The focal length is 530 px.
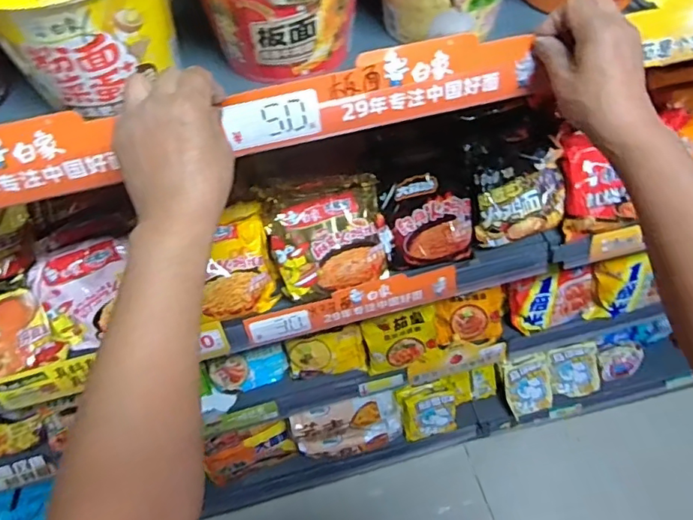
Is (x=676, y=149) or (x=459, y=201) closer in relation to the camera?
(x=676, y=149)

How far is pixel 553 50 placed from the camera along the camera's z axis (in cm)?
44.3

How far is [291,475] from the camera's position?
1.304 meters

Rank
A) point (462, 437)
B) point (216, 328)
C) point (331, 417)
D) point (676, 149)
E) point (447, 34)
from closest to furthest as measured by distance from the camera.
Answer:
point (676, 149)
point (447, 34)
point (216, 328)
point (331, 417)
point (462, 437)

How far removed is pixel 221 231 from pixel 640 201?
46.2 cm

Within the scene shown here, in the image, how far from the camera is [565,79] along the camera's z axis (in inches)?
16.50

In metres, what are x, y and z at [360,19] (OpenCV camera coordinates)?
(0.012, -0.221, 0.492)

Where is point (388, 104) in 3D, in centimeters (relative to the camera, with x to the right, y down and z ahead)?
(3.6, -13.5, 46.5)

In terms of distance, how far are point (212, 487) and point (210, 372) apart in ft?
1.317

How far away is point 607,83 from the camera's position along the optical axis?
0.402m

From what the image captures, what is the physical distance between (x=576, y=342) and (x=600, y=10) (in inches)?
43.66

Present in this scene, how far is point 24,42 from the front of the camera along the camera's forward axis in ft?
1.193

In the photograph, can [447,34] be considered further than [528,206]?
No

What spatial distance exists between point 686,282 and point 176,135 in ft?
1.188

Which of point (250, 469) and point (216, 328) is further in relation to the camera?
point (250, 469)

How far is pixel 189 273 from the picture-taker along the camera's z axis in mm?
345

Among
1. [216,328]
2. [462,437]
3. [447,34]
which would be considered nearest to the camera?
[447,34]

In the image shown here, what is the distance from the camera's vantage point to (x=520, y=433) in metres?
1.563

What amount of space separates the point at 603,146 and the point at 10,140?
45.8cm

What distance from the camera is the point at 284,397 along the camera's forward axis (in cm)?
102.8

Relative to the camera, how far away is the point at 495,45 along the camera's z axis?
45.4 centimetres

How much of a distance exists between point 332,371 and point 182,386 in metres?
0.712

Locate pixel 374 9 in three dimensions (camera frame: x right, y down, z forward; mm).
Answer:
(25, -226, 482)
